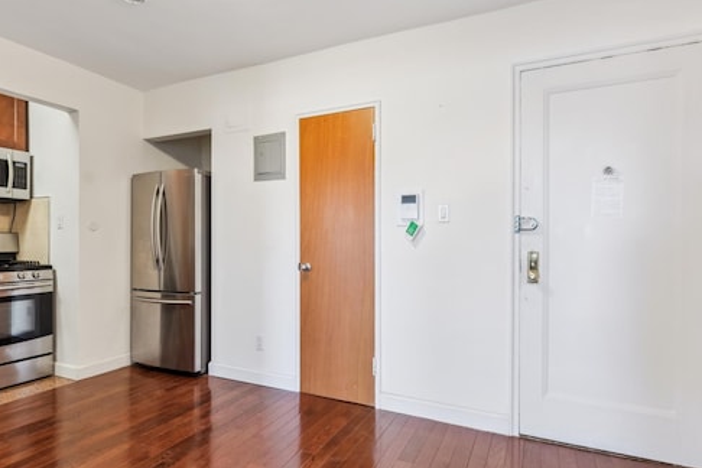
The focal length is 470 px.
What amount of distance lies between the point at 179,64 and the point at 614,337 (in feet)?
11.1

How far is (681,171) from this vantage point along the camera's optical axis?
7.80 feet

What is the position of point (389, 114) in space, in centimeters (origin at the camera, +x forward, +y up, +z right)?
(306, 76, 24)

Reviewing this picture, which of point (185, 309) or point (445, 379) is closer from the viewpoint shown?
point (445, 379)

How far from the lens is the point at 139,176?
395 cm

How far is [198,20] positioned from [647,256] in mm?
2847

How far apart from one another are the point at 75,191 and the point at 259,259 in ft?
5.08

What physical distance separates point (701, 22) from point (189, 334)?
12.3 feet

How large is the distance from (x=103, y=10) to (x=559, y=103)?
2.65 metres

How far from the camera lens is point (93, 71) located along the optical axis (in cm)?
366

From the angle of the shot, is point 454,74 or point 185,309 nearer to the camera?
point 454,74

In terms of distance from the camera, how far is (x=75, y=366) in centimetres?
358

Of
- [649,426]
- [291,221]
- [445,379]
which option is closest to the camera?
[649,426]

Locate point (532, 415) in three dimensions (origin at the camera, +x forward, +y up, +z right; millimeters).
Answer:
(2637, -1016, 1011)

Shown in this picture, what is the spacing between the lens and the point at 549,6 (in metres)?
2.67

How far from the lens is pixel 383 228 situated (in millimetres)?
3064

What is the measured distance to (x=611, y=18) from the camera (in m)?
2.54

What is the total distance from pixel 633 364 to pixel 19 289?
4101 millimetres

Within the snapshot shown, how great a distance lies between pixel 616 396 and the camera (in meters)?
2.47

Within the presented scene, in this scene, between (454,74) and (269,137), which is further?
(269,137)

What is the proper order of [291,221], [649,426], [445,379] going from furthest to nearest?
[291,221] > [445,379] > [649,426]

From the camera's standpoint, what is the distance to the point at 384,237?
306 cm

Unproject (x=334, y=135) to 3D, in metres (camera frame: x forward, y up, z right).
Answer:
(3.22, 0.67, -0.12)
